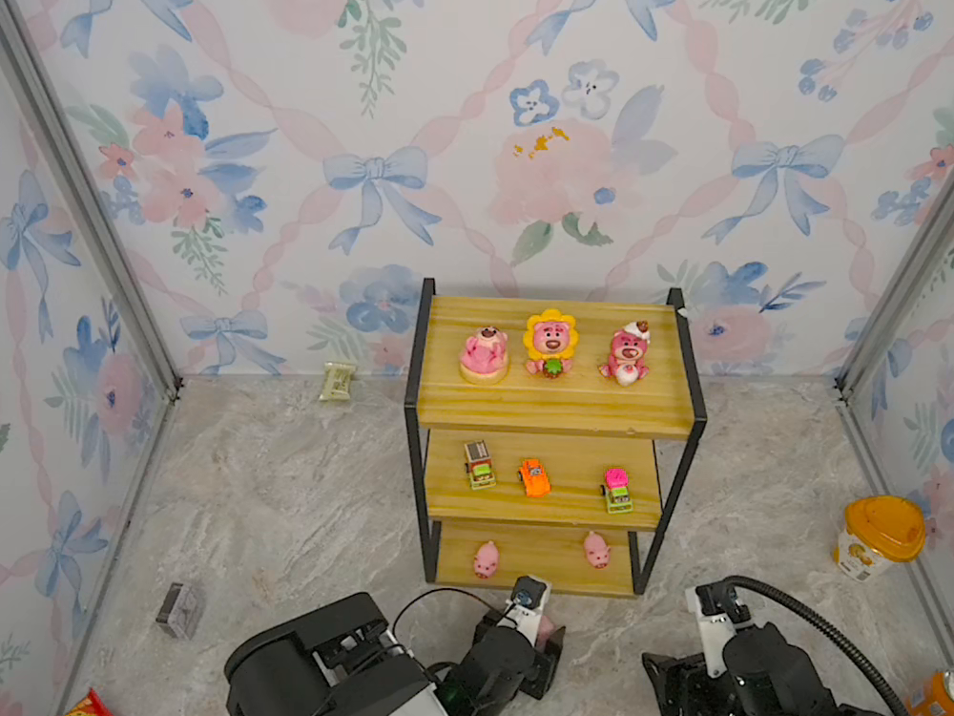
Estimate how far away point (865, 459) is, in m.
1.145
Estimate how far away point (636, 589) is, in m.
0.962
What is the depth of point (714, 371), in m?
1.259
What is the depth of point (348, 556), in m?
1.016
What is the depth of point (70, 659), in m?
0.969
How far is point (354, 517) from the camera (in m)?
1.058
